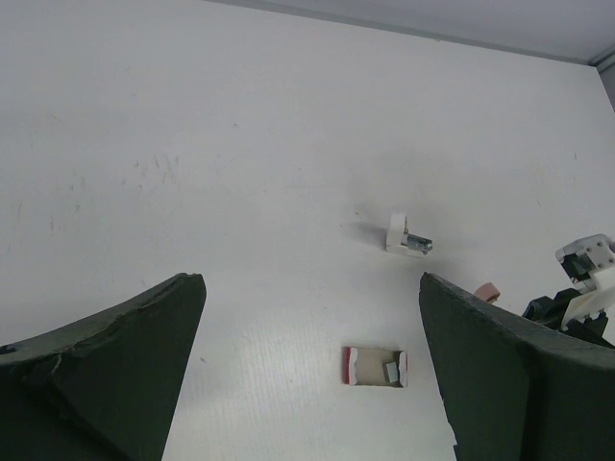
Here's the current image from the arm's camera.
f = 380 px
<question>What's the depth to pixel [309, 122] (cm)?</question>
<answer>47.0cm</answer>
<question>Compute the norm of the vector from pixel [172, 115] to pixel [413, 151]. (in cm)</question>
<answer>31.2cm</answer>
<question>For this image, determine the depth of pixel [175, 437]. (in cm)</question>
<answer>32.7cm</answer>
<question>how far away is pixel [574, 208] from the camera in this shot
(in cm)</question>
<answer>60.0cm</answer>
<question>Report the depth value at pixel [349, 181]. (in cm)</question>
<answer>46.5cm</answer>
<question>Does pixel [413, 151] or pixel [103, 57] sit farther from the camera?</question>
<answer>Pixel [413, 151]</answer>
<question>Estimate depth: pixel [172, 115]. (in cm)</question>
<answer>41.1cm</answer>
